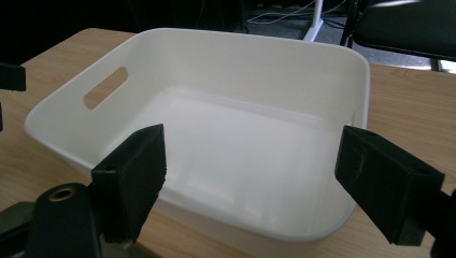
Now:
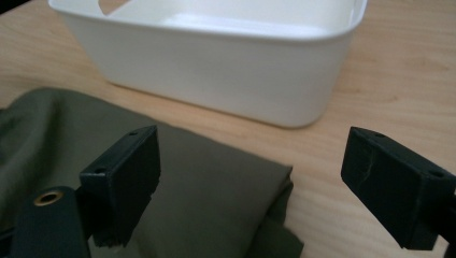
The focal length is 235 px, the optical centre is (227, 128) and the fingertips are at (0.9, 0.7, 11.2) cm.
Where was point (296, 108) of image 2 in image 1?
[285, 257]
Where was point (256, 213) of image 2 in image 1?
out of view
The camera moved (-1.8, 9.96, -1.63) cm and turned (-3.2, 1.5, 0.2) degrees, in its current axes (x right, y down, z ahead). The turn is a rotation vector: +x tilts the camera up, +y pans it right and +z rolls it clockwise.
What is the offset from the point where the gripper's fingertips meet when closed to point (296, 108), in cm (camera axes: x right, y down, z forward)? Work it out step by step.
Match in image 1: (285, 257)
Lens distortion: small
Without the rotation = (285, 257) rotated by (3.2, -1.5, -0.2) degrees = (277, 240)
Shift in y = 240 − 108 = 132 px
Pixels from centre = 240 − 128 = 112 px
Depth = (focal length × move down − pixels from centre × move ahead) / shift = (235 × 9.96 − 112 × (-1.63)) / 132 = (2340.6 − (-182.56)) / 132 = 2523.16 / 132 = 19.1 cm
Right of the camera = (x − centre x) × depth / focal length = (296 − 227) × 19.1 / 235 = 5.6 cm
Down from the camera = (y − centre y) × depth / focal length = (108 − 128) × 19.1 / 235 = -1.6 cm
Offset = (right, down, depth) − fingertips = (5.6, -1.6, 19.1) − (0.9, 0.7, 11.2) = (4.7, -2.3, 7.9) cm
Between the fingers? no
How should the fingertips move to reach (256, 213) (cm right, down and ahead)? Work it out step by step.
Match in image 1: out of view, so can't triangulate
Depth ≈ 13.9 cm
Right of the camera = (x − centre x) × depth / focal length = (256 − 227) × 13.9 / 235 = 1.7 cm
Down from the camera = (y − centre y) × depth / focal length = (213 − 128) × 13.9 / 235 = 5.0 cm
Offset = (right, down, depth) − fingertips = (1.7, 5.0, 13.9) − (0.9, 0.7, 11.2) = (0.8, 4.3, 2.7) cm
Between the fingers? no
